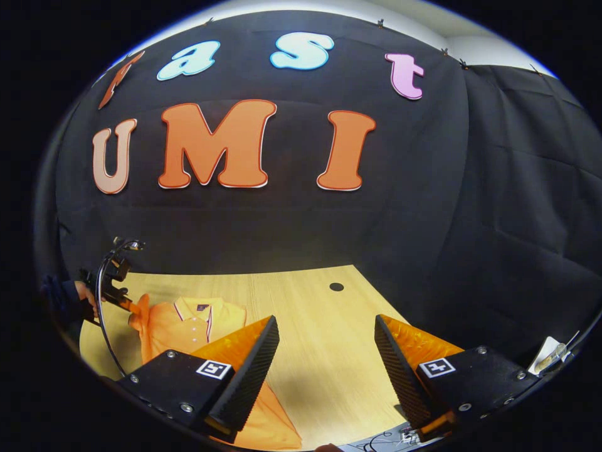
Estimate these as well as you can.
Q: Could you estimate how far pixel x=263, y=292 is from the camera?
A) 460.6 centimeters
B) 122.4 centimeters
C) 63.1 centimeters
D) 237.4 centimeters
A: C)
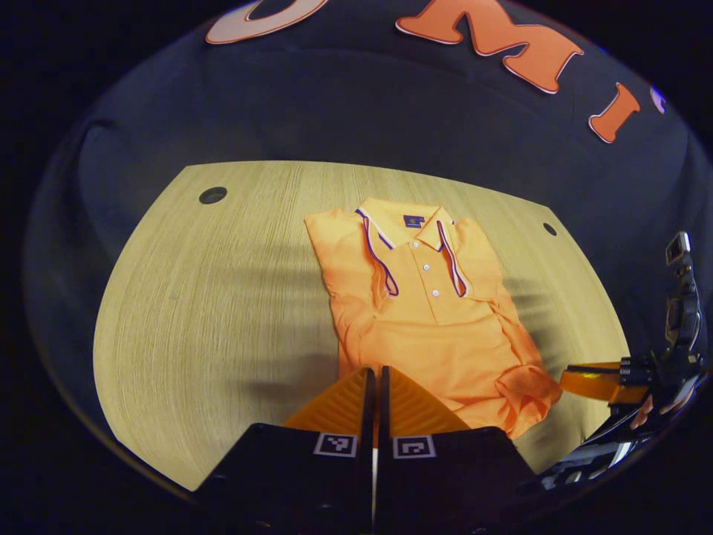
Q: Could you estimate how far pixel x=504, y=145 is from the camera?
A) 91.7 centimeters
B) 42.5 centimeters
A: B)
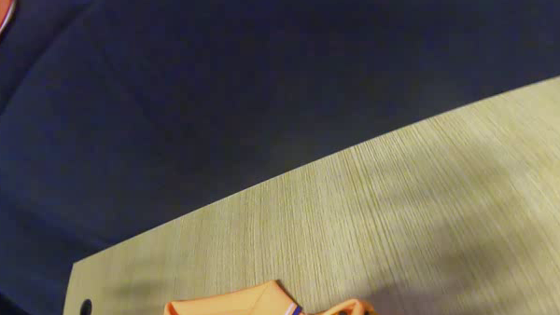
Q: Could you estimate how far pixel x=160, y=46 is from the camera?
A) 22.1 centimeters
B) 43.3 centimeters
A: A)
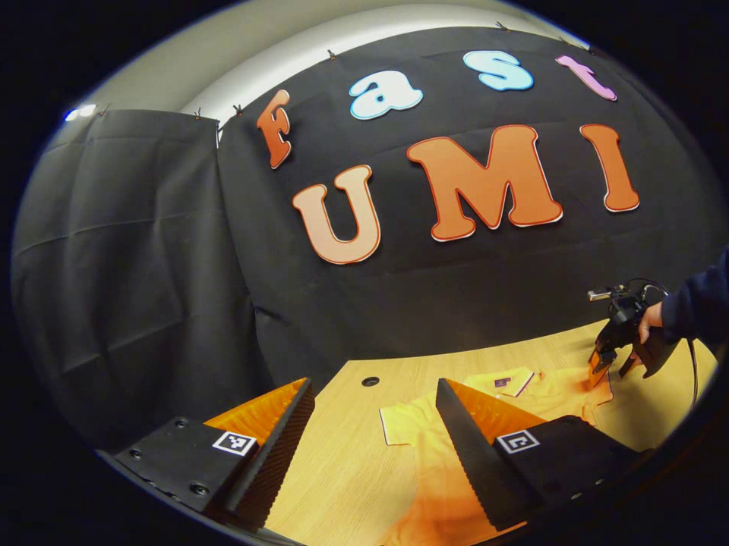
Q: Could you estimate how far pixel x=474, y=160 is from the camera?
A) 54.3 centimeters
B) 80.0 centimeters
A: A)
